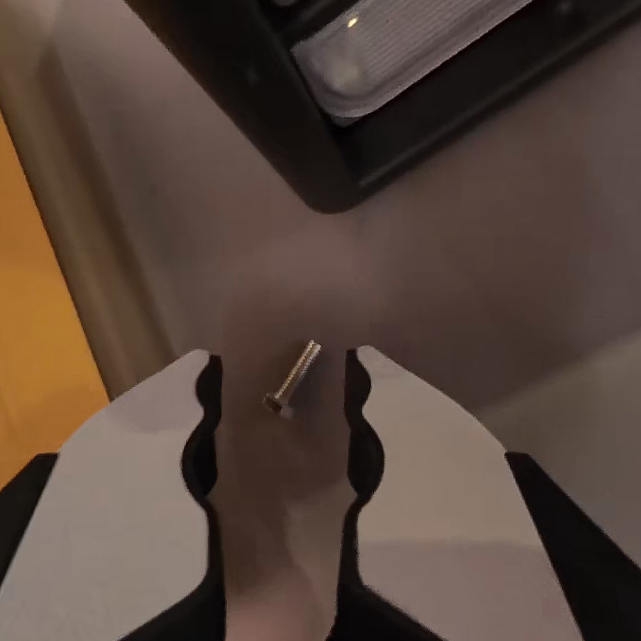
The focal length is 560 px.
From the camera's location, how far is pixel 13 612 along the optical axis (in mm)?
61

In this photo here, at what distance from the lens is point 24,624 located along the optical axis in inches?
2.36

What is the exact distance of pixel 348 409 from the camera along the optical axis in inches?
4.87

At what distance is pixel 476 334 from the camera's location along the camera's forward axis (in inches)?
6.12

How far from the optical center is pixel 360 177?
0.15m

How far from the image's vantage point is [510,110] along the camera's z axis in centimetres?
16.2

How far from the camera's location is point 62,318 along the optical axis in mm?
173

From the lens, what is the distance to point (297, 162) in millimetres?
123

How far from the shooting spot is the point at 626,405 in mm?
143
